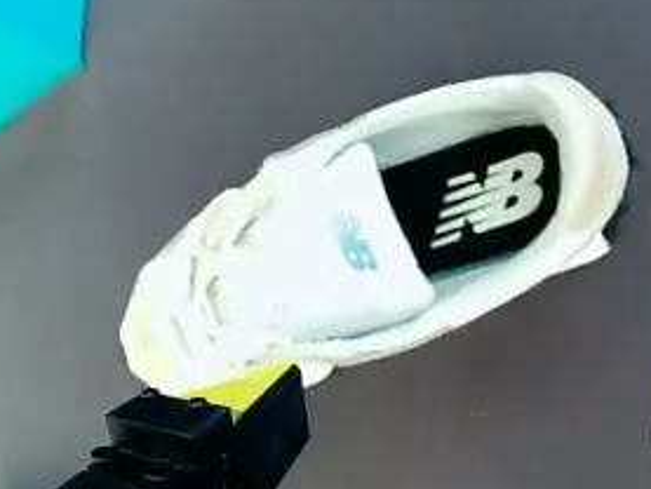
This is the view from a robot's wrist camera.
Query: Which is closest to the camera between point <311, 38> and point <473, 245>?
Result: Point <473, 245>
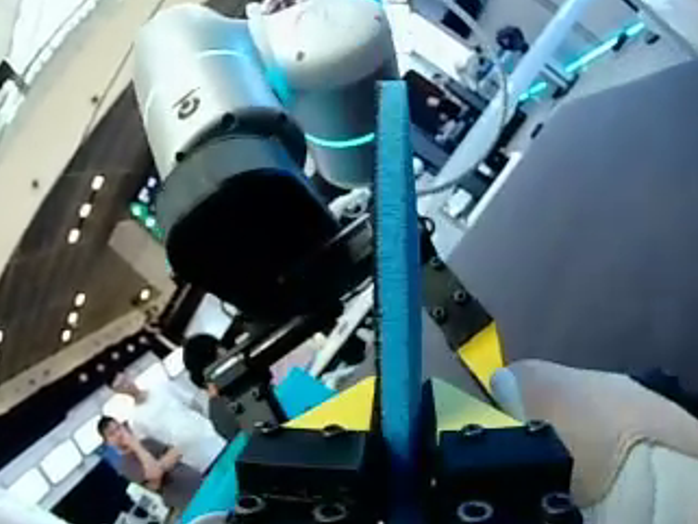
Query: Which is closest to the camera between point <14, 242> and point <601, 485>?
Result: Point <601, 485>
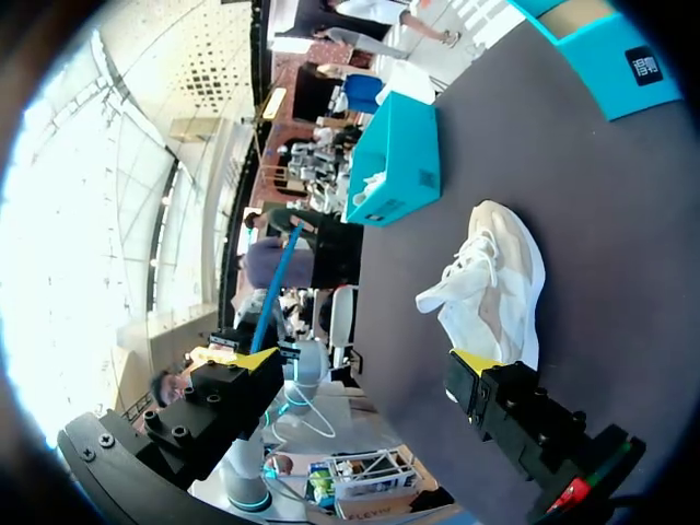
Query: Which is closest to the camera between point <396, 103> and point <243, 183>?
Result: Point <396, 103>
